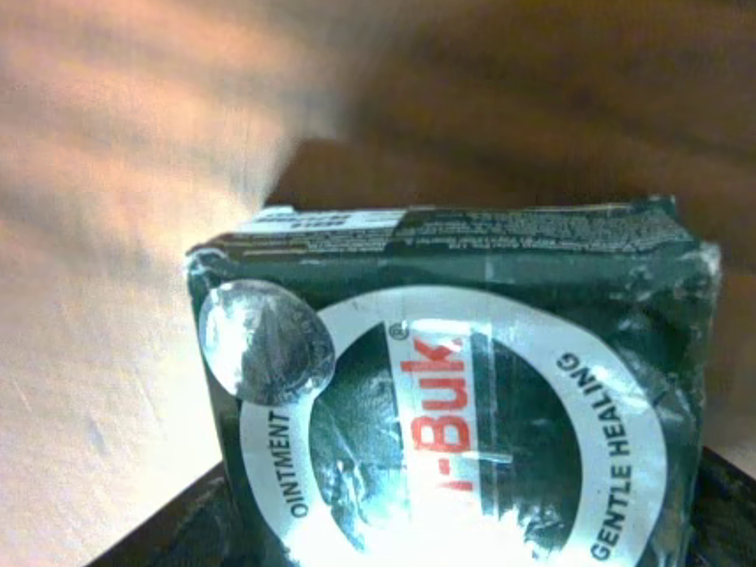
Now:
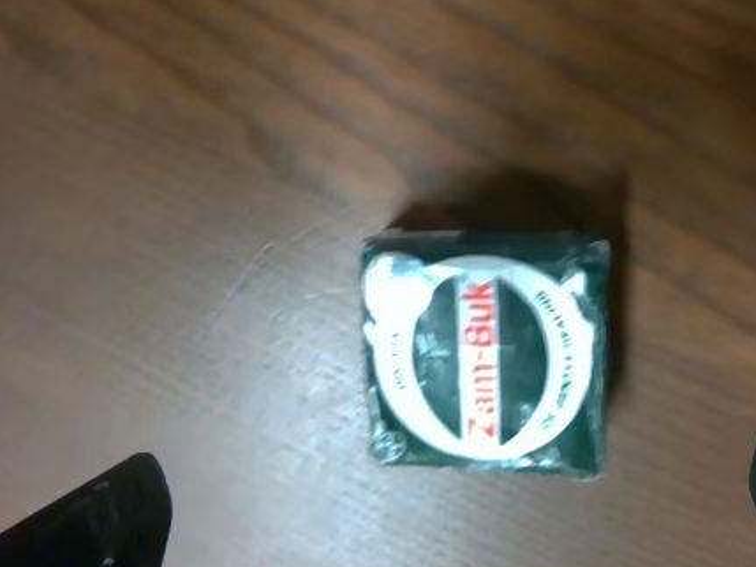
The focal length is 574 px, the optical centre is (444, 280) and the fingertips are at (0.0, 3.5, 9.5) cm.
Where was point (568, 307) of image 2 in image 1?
[625, 383]
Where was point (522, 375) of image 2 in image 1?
[529, 500]
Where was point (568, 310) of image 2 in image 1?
[625, 390]
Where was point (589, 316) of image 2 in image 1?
[670, 400]
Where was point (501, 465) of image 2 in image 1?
out of view
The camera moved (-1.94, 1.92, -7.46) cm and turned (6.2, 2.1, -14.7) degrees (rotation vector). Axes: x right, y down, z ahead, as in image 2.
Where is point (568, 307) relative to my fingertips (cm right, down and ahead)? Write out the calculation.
Match in image 1: (625, 383)
Lens distortion: small
With the camera's turn undone = (625, 383) rotated by (-6.2, -2.1, 14.7) degrees = (567, 488)
Parallax in y = 488 - 307 = 181 px
Pixels from centre = 488 - 280 = 208 px
Depth = (focal length * move down - pixels from centre * move ahead) / parallax = (574 * 1.92 - 208 * (-7.46)) / 181 = (1102.08 - (-1551.68)) / 181 = 2653.76 / 181 = 14.7 cm
Right of the camera = (x - centre x) * depth / focal length = (568 - 444) * 14.7 / 574 = 3.2 cm
Down from the camera = (y - centre y) * depth / focal length = (307 - 280) * 14.7 / 574 = 0.7 cm
From the fingertips = (right, down, depth) - fingertips = (3.2, 0.7, 14.7) - (0.0, 3.5, 9.5) = (3.2, -2.8, 5.2) cm
Would the fingertips close on that exact spot? no
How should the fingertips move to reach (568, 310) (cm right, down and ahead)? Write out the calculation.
Match in image 1: (625, 390)
Lens distortion: small
With the camera's turn undone = (625, 390) rotated by (-6.2, -2.1, 14.7) degrees = (565, 495)
Parallax in y = 495 - 310 = 185 px
Pixels from centre = 495 - 280 = 215 px
Depth = (focal length * move down - pixels from centre * move ahead) / parallax = (574 * 1.92 - 215 * (-7.46)) / 185 = (1102.08 - (-1603.9)) / 185 = 2705.98 / 185 = 14.6 cm
Right of the camera = (x - centre x) * depth / focal length = (568 - 444) * 14.6 / 574 = 3.2 cm
Down from the camera = (y - centre y) * depth / focal length = (310 - 280) * 14.6 / 574 = 0.8 cm
From the fingertips = (right, down, depth) - fingertips = (3.2, 0.8, 14.6) - (0.0, 3.5, 9.5) = (3.2, -2.7, 5.1) cm
Would the fingertips close on that exact spot? no
